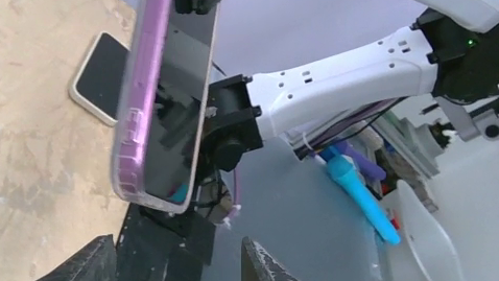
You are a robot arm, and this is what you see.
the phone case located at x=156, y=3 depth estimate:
14 cm
